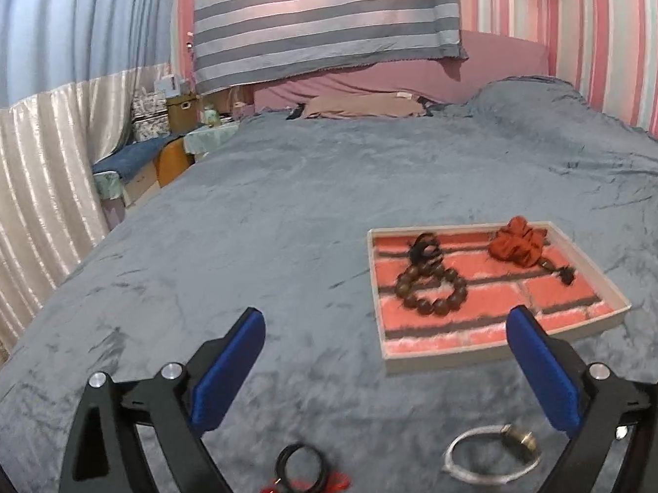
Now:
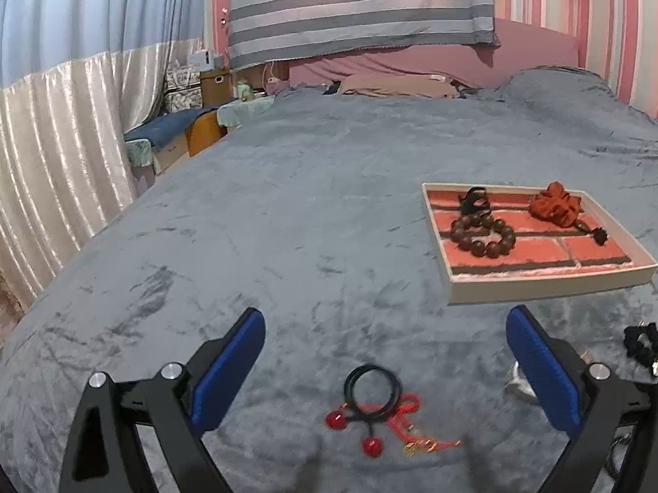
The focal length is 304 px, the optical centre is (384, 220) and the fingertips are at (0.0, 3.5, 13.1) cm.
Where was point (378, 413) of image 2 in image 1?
[308, 491]
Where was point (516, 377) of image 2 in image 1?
[449, 462]
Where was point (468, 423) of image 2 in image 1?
out of view
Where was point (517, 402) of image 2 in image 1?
[453, 483]
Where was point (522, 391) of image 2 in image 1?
[455, 476]
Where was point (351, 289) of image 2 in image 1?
[287, 358]
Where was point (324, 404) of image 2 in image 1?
[260, 478]
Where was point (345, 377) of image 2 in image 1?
[277, 454]
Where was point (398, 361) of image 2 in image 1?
[330, 439]
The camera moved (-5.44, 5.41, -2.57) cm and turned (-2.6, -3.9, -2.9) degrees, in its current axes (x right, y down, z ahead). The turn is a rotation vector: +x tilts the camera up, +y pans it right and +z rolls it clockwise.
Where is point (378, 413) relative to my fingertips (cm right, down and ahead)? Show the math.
Match in image 1: (308, 491)
Lens distortion: too large to triangulate
Estimated depth: about 20.0 cm
Right of the camera: about -0.4 cm
Down from the camera: about 14.9 cm
From the fingertips = (right, down, depth) - fingertips = (-0.4, 14.9, 20.0) - (0.0, 3.5, 13.1) = (-0.4, 11.4, 6.9) cm
Would the fingertips close on that exact spot? no
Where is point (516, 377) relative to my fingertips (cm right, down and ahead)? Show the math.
Match in image 1: (449, 462)
Lens distortion: too large to triangulate
Estimated depth: about 20.7 cm
Right of the camera: about 10.8 cm
Down from the camera: about 12.8 cm
From the fingertips = (right, down, depth) - fingertips = (10.8, 12.8, 20.7) - (0.0, 3.5, 13.1) = (10.8, 9.3, 7.6) cm
Would the fingertips close on that exact spot? no
